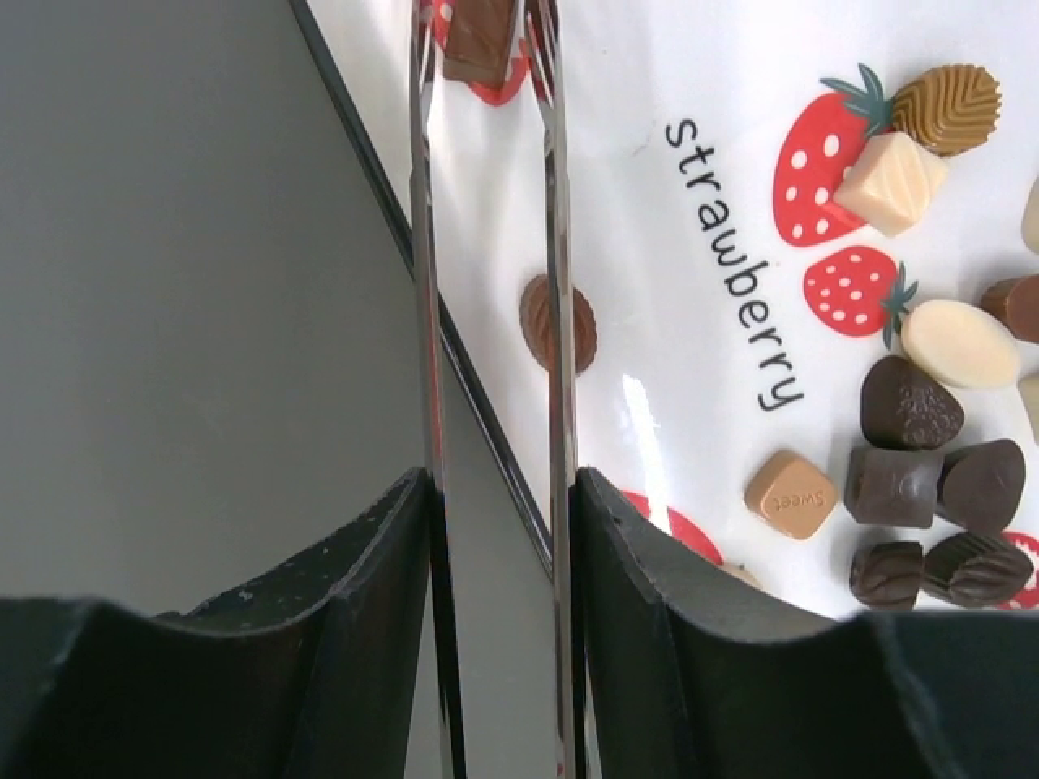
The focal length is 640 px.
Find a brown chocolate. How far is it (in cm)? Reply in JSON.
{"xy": [478, 49], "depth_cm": 20.9}
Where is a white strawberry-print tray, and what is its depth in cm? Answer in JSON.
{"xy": [716, 137], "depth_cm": 21.7}
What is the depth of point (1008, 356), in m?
0.214
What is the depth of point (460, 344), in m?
0.217
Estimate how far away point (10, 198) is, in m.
0.211
